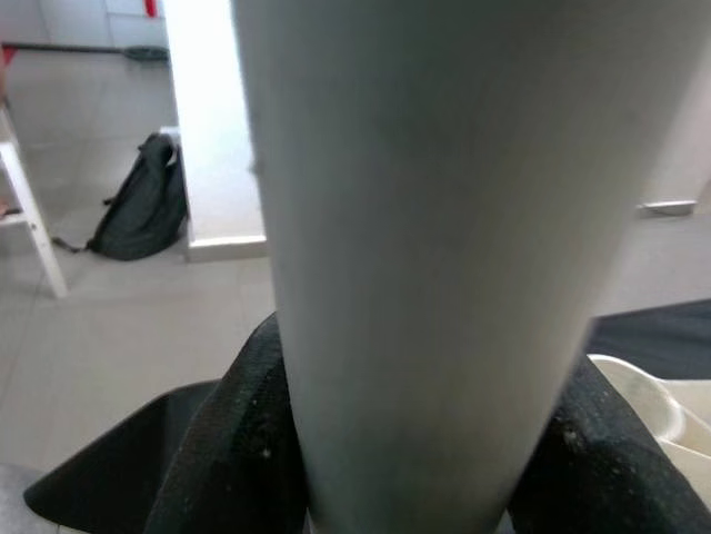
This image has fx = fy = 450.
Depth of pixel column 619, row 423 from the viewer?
60 mm
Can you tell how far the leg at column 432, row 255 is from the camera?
49 mm
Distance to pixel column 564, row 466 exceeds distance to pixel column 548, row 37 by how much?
20 mm
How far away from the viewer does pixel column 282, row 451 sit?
60 mm
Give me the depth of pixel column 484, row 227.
47 mm
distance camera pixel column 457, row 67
39 mm
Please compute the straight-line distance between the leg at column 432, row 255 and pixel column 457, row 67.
19 mm
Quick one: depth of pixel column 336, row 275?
54 mm
